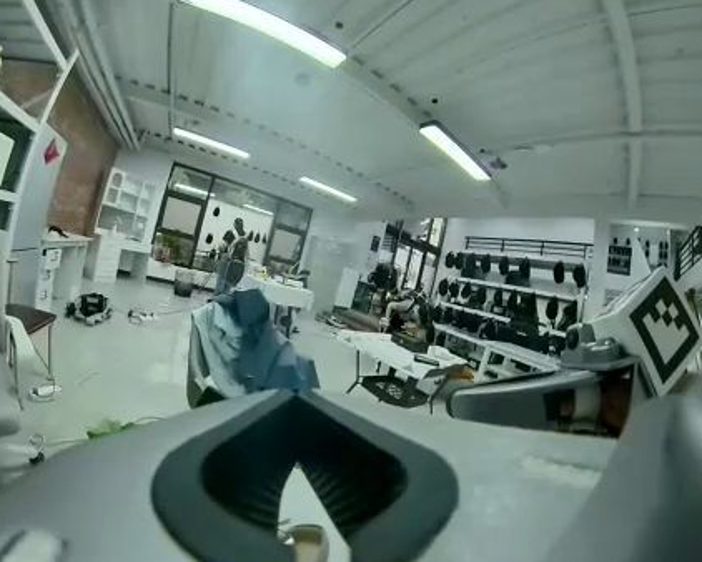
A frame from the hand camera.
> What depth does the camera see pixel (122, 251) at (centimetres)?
317.5
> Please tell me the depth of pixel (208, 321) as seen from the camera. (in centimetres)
79.8
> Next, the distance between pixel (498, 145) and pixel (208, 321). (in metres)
3.235
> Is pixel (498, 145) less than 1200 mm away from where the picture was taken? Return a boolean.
False
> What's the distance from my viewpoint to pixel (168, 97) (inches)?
87.5
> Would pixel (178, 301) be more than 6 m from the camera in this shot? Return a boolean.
False
